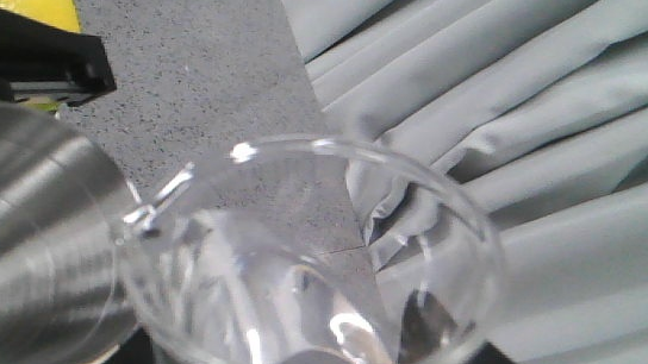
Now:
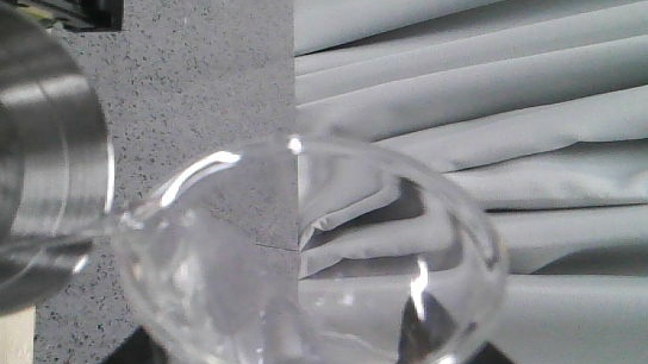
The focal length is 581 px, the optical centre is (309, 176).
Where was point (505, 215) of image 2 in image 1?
[564, 143]
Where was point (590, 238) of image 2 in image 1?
out of view
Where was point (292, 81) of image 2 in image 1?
[310, 88]
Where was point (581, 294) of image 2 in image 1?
out of view
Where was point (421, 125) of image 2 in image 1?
[448, 85]
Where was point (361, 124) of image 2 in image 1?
[389, 104]
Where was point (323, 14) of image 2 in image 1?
[318, 14]
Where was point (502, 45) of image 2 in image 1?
out of view
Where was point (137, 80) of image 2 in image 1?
[159, 138]
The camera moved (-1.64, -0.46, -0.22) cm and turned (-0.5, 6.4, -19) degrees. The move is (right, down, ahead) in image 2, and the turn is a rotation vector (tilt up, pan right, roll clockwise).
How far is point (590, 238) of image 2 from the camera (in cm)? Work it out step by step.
In image 1: out of view, so can't triangulate
Depth by eye ≈ 45.5 cm
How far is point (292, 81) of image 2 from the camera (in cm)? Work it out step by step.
In image 1: (310, 88)
Lens distortion: small
Without the rotation = (310, 88) rotated by (0.5, -6.4, 19) degrees = (276, 77)
Shift in x = 276 - 292 = -16 px
Pixels from centre = 276 - 309 = -33 px
Depth = (focal length × move right - pixels from centre × move ahead) / shift = (581 × (-1.64) - (-33) × (-0.22)) / (-16) = (-952.84 - 7.26) / (-16) = -960.1 / (-16) = 60.0 cm
